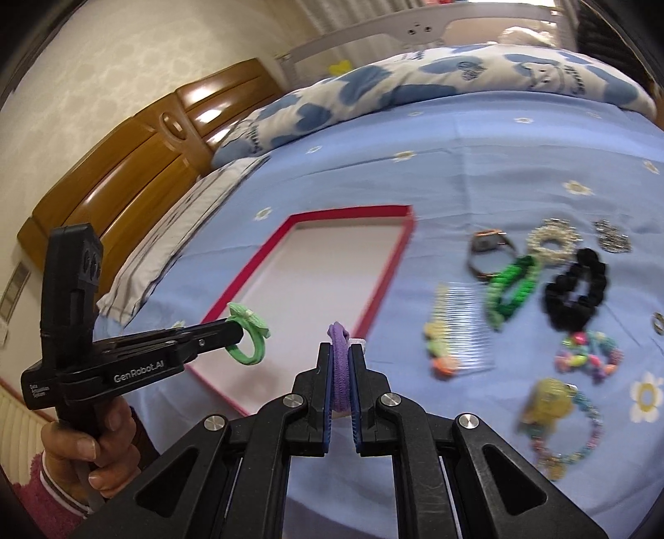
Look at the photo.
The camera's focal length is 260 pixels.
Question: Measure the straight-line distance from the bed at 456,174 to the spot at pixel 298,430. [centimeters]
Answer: 40.1

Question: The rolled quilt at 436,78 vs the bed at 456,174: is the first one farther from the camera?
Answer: Yes

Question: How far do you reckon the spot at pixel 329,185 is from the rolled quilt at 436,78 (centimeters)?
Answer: 57.3

